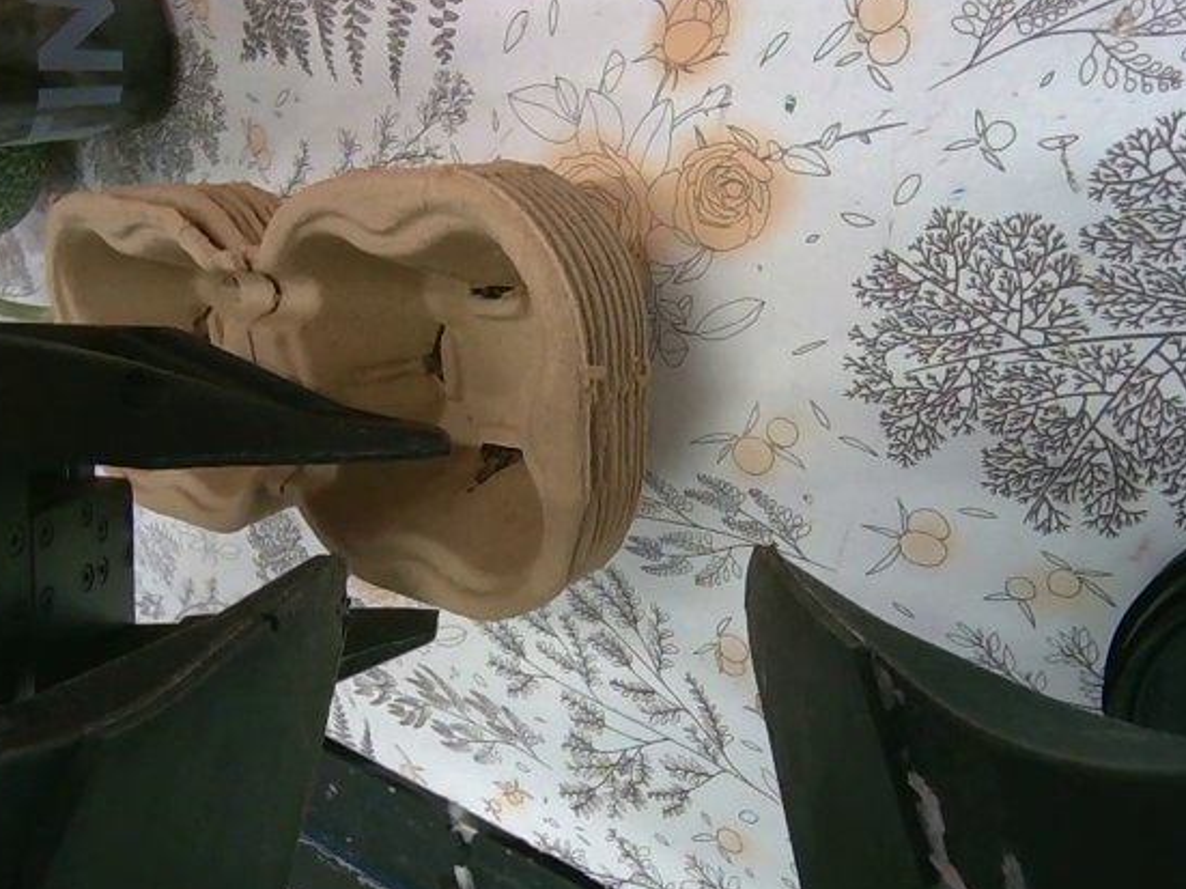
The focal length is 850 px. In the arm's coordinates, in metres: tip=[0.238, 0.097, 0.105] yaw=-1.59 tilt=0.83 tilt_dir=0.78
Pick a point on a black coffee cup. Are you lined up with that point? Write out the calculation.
Black coffee cup: at (9, 41)
Spot straight below the gripper: (773, 441)
Error right in the picture ≈ -0.244 m
Error up in the picture ≈ 0.108 m
Picture right, in the arm's axes = (cos(yaw), sin(yaw)) = (cos(-1.59), sin(-1.59)) = (-0.019, -1.000)
Picture up, in the arm's axes = (-sin(yaw), cos(yaw)) = (1.000, -0.019)
Move = error right × picture right + error up × picture up = -0.244 × (-0.019, -1.000) + 0.108 × (1.000, -0.019) = (0.113, 0.242) m
New position = tip + move = (0.238, 0.097) + (0.113, 0.242) = (0.351, 0.339) m
Distance to move = √(0.113² + 0.242²) = 0.267 m
Lined up (within 0.02 m)? 0.267 ≥ 0.02, so no
